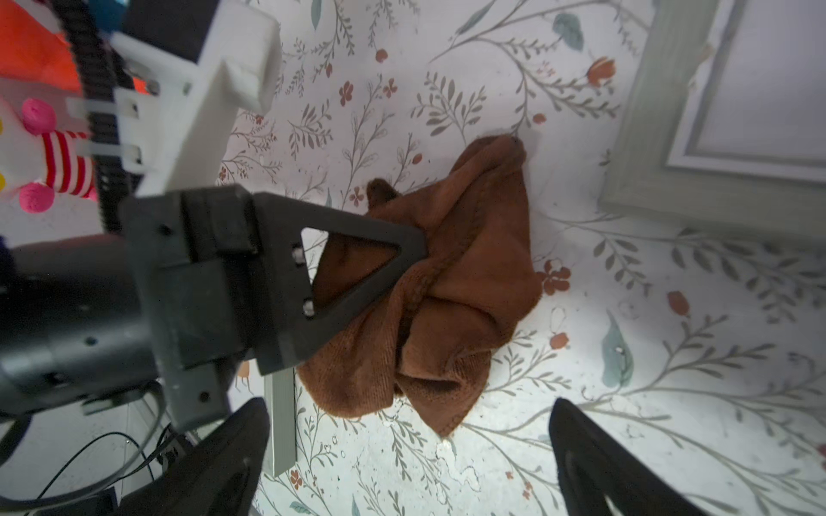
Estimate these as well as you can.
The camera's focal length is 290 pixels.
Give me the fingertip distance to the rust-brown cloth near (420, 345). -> Approximately 31 mm.
